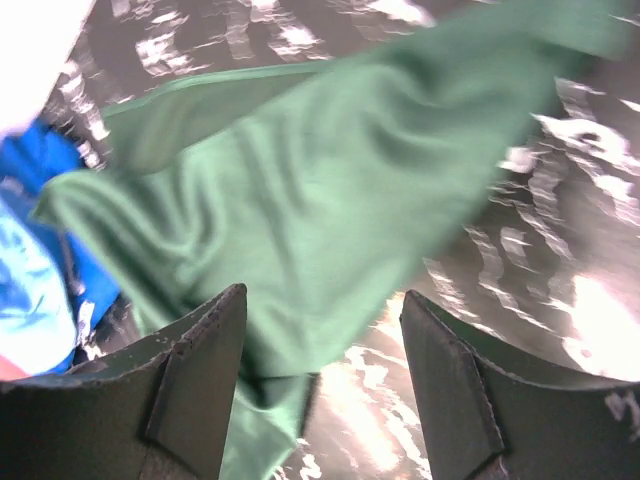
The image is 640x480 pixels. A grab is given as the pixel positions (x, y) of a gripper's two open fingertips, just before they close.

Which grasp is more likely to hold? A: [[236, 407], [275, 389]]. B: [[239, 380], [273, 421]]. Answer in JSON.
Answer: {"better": "A", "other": "slips"}

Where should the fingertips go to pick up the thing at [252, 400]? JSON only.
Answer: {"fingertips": [[238, 401], [265, 385]]}

